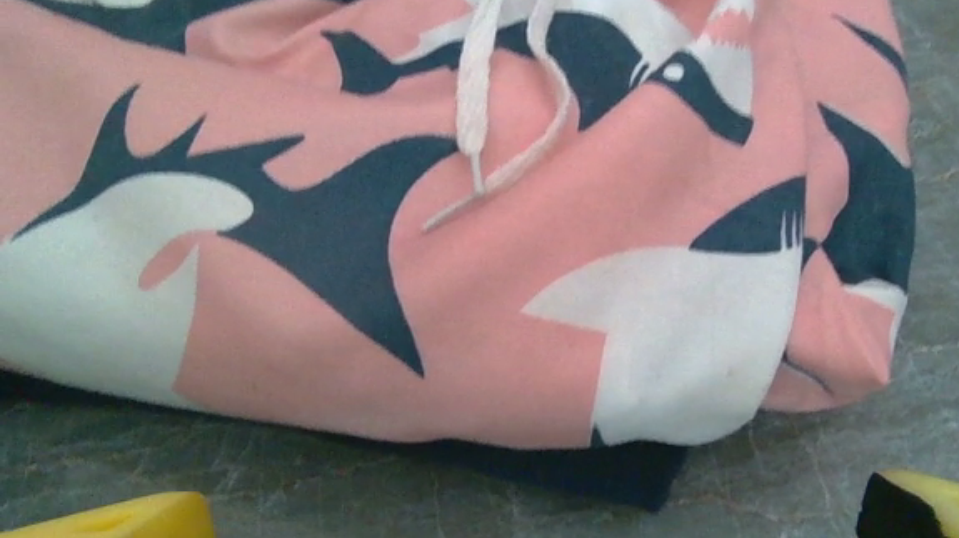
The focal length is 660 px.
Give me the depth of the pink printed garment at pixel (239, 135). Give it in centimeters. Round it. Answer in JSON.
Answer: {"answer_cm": 14}
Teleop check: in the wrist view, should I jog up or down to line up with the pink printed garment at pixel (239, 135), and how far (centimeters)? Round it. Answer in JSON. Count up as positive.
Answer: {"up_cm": 4}
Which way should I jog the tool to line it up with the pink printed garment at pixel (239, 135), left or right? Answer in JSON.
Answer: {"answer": "left"}
